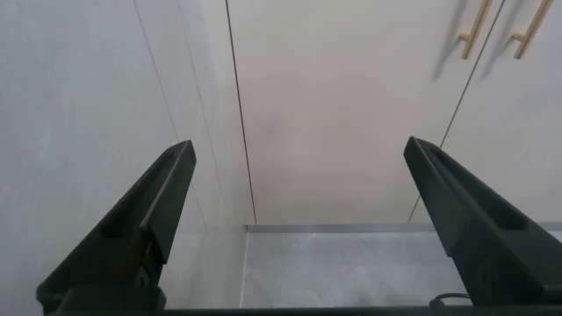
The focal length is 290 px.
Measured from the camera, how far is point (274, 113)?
1.935 ft

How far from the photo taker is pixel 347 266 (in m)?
0.753

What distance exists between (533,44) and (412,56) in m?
0.200

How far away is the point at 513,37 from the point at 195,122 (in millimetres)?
543

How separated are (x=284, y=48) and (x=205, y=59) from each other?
5.34 inches

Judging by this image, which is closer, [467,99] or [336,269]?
[467,99]

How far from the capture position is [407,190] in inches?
28.44

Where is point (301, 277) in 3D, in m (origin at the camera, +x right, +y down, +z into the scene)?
(0.053, 0.301, 0.735)

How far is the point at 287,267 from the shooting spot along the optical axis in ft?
2.473

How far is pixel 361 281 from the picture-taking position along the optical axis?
0.727 metres

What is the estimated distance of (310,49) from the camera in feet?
1.640

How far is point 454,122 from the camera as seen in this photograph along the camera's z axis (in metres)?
0.595

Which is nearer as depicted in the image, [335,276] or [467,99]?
[467,99]

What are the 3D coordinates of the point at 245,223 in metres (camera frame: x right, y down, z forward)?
(-0.101, 0.175, 0.806)

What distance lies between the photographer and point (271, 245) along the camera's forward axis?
0.798 m

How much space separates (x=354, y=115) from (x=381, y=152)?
123 mm

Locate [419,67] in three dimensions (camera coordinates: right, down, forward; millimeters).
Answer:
(252, -171, 519)

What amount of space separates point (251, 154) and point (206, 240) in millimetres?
248

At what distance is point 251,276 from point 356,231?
1.048ft

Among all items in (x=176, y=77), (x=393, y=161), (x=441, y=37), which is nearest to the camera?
(x=176, y=77)

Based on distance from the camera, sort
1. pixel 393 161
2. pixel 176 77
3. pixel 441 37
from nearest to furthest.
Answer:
pixel 176 77, pixel 441 37, pixel 393 161

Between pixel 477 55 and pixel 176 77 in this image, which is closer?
pixel 176 77

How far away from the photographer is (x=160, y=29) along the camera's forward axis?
1.047 feet
